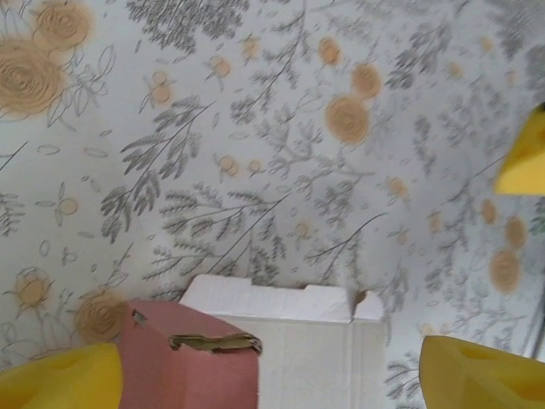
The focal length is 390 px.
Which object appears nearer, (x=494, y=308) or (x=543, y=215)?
(x=494, y=308)

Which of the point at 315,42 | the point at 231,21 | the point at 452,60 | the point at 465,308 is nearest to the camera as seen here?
the point at 231,21

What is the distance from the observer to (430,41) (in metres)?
0.360

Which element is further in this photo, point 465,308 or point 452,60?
point 452,60

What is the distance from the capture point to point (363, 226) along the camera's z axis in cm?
29.7

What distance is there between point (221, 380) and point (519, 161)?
153 millimetres

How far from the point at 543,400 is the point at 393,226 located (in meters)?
0.242

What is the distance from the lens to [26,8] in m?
0.223

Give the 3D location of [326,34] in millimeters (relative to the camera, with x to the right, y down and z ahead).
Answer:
(42, -134, 311)

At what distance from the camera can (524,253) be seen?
369 millimetres

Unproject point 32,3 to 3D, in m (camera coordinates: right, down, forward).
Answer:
(-0.140, -0.117, 0.225)

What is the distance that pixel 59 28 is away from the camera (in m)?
0.229

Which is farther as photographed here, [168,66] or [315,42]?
[315,42]

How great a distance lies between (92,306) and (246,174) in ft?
0.408

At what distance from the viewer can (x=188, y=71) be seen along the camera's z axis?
0.259 meters

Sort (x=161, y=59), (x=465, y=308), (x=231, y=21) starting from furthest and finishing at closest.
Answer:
(x=465, y=308) > (x=231, y=21) > (x=161, y=59)

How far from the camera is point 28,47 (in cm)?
22.0

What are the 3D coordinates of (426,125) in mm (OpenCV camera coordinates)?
(132, -68, 341)

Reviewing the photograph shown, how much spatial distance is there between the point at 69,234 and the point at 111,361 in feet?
0.487

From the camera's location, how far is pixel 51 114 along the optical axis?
220 mm

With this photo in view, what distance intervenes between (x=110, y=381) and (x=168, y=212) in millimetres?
158

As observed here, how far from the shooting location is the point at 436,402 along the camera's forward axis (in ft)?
0.283
